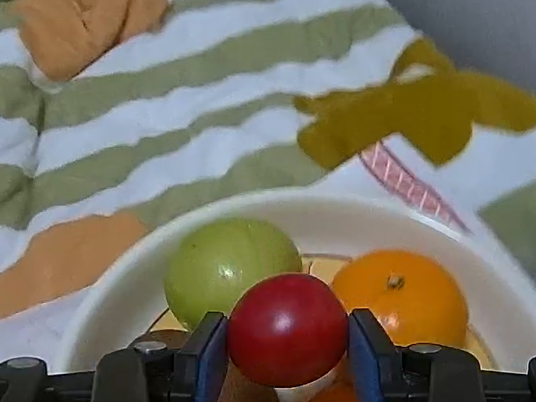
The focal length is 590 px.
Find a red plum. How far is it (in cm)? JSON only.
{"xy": [287, 329], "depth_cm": 14.0}
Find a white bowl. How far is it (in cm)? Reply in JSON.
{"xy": [506, 267], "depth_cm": 23.7}
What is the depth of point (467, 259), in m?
0.244
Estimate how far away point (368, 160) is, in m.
0.341
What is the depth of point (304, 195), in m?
0.260
